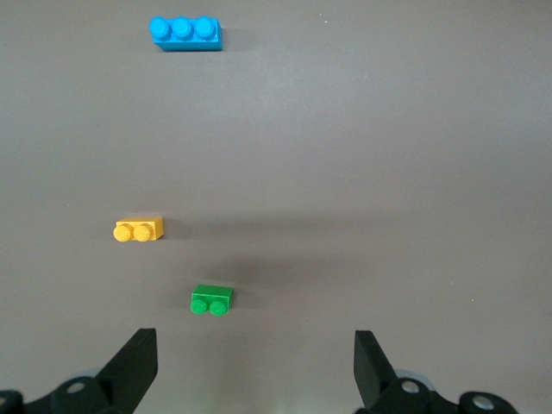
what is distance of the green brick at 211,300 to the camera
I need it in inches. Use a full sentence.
The distance from the camera to the green brick at 211,300 is 21.8 in.

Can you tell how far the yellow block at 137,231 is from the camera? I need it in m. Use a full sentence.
Relative to the camera, the yellow block at 137,231 sits at a depth of 0.521 m.

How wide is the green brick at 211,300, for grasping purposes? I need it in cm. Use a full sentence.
A grasp on the green brick at 211,300 requires a jaw opening of about 6.5 cm.

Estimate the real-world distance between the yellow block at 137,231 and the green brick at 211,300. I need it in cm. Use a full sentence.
The green brick at 211,300 lies at a distance from the yellow block at 137,231 of about 16.3 cm.

